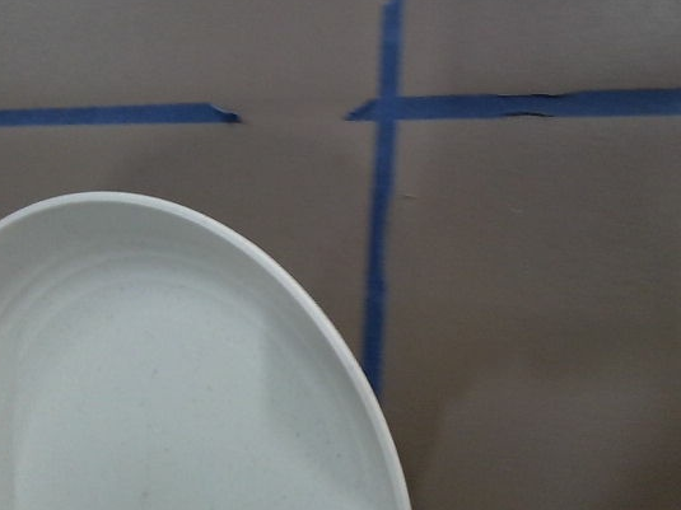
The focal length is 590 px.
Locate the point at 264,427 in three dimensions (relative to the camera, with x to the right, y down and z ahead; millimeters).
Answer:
(-24, 54, 186)

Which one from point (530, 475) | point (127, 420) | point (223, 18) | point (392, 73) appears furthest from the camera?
point (223, 18)

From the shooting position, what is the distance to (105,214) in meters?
0.188

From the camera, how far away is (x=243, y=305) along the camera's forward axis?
187 mm

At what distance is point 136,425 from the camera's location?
0.671 feet

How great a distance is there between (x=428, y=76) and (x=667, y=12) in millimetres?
92

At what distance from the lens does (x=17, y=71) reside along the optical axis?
33.7cm

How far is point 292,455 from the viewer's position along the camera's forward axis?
18.2 cm

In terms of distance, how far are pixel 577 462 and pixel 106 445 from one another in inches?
6.82

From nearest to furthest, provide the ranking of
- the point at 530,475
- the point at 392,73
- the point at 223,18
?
the point at 530,475, the point at 392,73, the point at 223,18

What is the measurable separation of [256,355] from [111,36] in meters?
0.216

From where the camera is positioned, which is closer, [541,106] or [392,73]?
[541,106]

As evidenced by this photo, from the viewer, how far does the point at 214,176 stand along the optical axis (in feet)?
0.937

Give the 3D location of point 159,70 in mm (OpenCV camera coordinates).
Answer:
(-92, -94, 300)

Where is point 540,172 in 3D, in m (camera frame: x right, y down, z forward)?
(0.079, -0.033, 0.230)

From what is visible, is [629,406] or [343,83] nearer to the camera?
[629,406]

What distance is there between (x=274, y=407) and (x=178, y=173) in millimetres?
152

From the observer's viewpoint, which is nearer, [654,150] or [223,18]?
[654,150]

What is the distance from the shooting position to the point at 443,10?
0.245 meters

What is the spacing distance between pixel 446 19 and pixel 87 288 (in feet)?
0.577

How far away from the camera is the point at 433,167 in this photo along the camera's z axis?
24.6cm

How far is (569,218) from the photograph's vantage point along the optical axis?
0.742 feet

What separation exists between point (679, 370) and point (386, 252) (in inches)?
4.70
